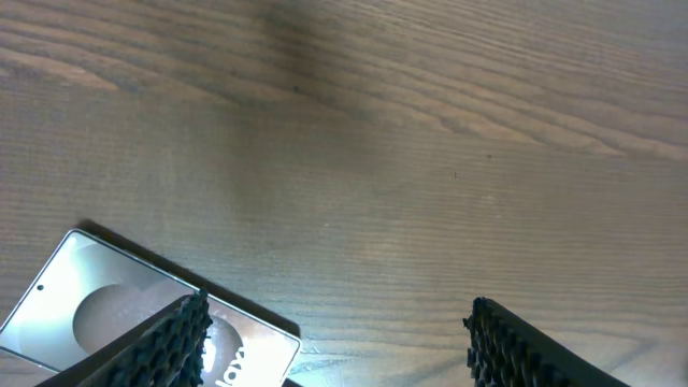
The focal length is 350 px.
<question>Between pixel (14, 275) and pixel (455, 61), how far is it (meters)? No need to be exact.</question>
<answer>0.35 m</answer>
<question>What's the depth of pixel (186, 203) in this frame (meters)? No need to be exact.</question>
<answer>0.24 m</answer>
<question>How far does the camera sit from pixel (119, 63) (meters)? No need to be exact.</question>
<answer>0.23 m</answer>
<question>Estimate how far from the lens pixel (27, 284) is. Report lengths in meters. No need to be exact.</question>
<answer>0.21 m</answer>
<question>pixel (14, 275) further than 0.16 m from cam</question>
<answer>yes</answer>
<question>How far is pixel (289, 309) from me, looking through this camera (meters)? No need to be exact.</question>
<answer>0.25 m</answer>
